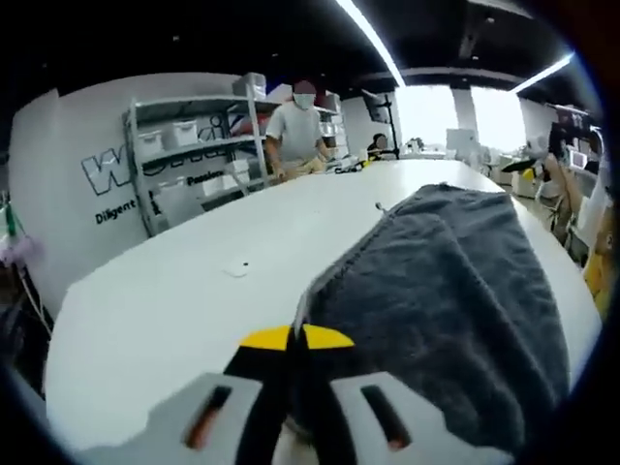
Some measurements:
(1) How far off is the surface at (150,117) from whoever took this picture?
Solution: ~148 cm
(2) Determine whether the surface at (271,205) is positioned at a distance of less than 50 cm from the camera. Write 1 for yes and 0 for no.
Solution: 0
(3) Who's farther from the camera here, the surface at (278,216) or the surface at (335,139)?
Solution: the surface at (335,139)
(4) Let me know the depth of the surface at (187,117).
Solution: ~201 cm
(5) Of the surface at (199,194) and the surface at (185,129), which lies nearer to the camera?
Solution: the surface at (185,129)
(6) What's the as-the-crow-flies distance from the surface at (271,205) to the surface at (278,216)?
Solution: ~15 cm
